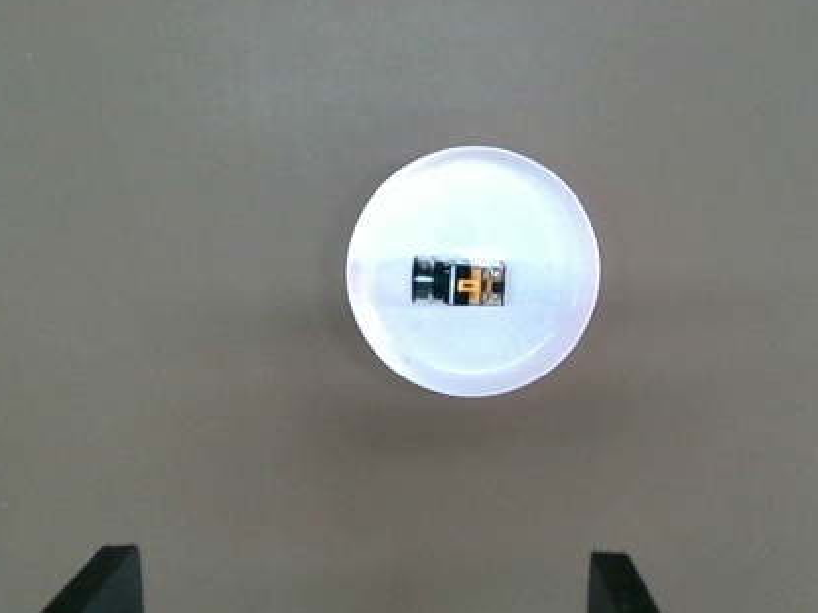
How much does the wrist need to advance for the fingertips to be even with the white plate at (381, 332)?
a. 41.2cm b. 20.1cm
a
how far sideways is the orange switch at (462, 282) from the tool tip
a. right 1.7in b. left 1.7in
a
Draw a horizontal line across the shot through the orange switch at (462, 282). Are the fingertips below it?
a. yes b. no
a
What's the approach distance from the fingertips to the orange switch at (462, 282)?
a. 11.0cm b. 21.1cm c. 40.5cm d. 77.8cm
c
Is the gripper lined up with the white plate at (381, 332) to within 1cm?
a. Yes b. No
b
